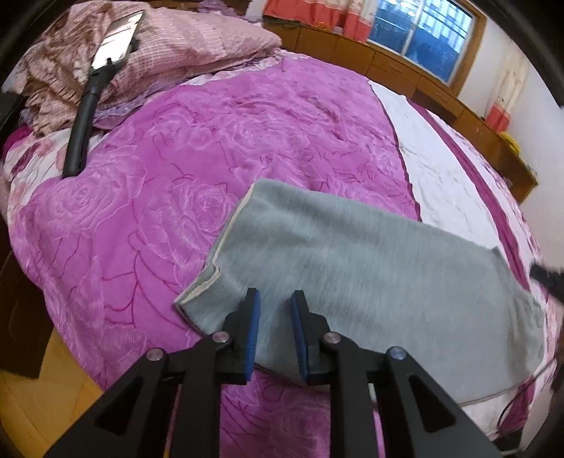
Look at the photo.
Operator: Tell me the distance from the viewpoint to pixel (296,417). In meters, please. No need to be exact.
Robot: 0.08 m.
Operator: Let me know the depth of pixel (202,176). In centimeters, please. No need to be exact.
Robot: 17 cm.
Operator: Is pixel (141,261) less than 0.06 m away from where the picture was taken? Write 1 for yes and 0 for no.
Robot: 0
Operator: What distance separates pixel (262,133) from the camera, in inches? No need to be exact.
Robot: 9 in.
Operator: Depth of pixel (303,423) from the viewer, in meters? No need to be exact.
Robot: 0.08 m.
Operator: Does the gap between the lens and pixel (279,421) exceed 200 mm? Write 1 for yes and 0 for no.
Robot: 0
